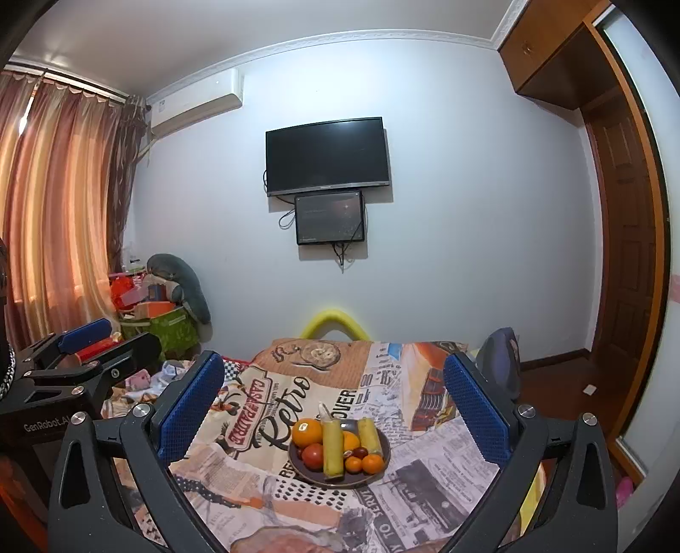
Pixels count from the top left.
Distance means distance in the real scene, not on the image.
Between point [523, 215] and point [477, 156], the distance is 0.48 meters.
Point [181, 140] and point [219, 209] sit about 0.74 meters from each other.
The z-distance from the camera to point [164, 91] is 1.49 meters.
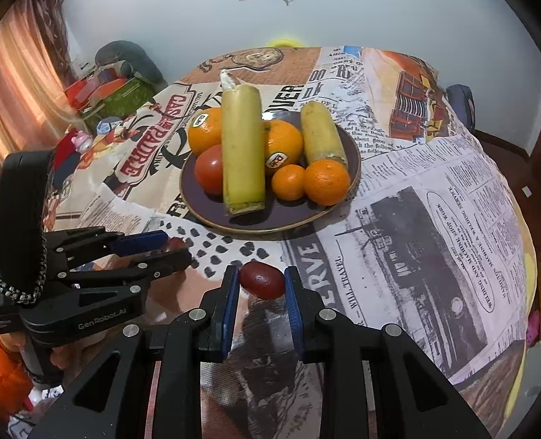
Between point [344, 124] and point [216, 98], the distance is 0.24 meters.
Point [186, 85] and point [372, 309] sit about 0.56 meters from each other.
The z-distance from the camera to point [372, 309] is 0.13 meters.
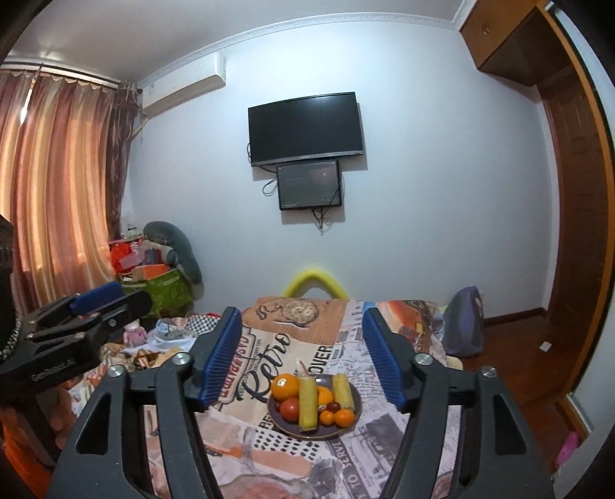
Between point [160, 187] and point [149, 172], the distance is 0.22 meters.
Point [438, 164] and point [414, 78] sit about 0.66 meters from each other.
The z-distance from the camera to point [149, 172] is 1.72 meters.
